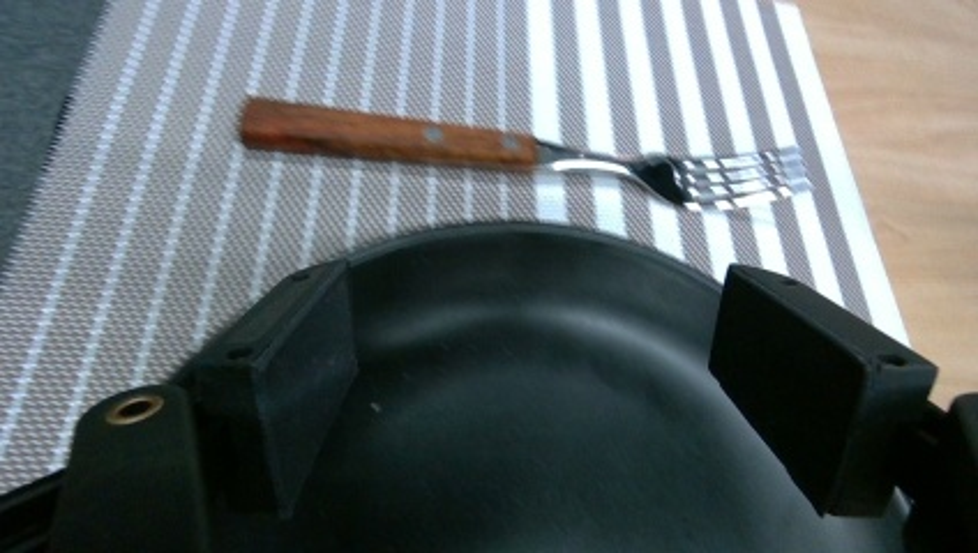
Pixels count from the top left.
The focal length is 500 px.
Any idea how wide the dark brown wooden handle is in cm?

1.4 centimeters

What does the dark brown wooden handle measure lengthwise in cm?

9.7 centimeters

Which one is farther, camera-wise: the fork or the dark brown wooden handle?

The fork

